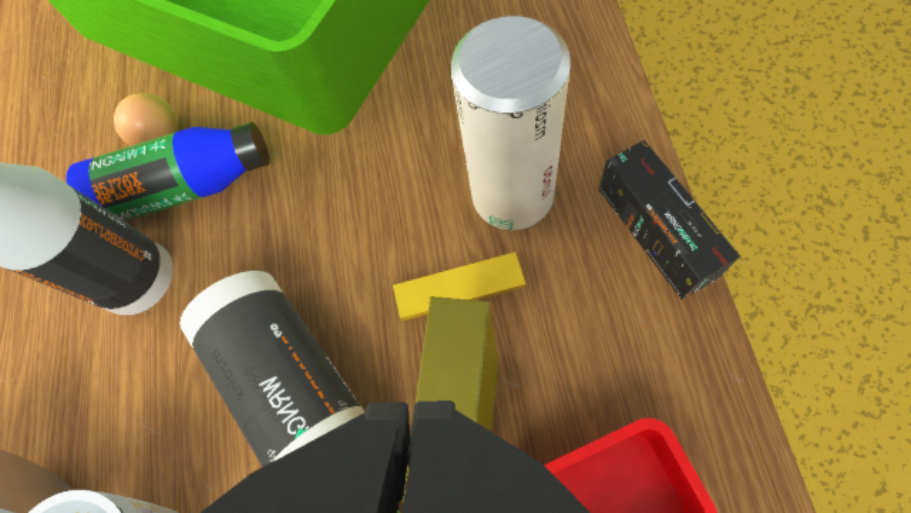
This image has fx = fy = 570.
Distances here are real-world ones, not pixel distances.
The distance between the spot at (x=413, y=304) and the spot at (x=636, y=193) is 146 millimetres.
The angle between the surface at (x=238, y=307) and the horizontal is 19°.
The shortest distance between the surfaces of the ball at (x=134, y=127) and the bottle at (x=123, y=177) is 6 millimetres.
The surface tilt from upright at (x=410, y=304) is 90°.
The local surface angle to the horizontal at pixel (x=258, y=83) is 90°.
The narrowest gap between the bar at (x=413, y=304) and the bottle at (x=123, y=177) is 121 millimetres.
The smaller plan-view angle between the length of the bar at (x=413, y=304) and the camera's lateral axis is 14°.
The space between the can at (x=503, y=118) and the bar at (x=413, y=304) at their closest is 16 millimetres.
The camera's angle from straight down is 22°.
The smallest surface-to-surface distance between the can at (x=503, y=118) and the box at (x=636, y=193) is 29 millimetres.
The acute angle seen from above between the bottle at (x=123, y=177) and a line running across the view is 16°.
